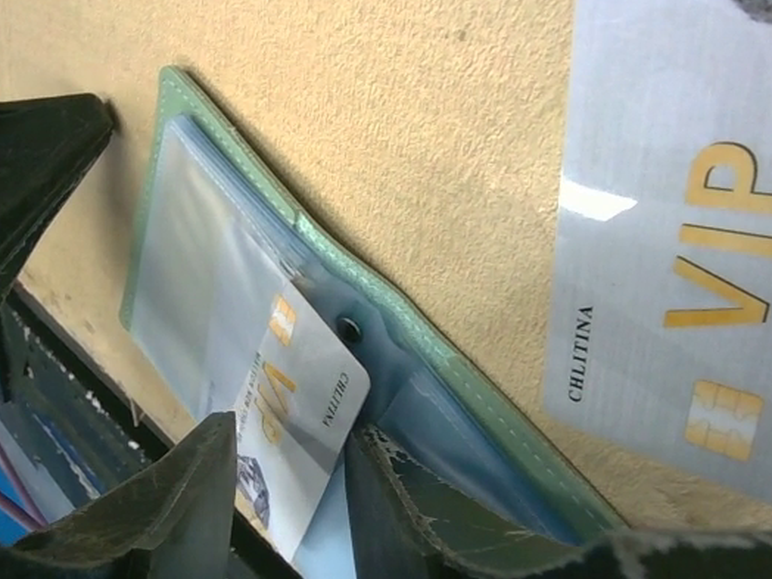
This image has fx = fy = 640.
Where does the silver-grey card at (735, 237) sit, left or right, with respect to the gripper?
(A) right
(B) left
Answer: (A) right
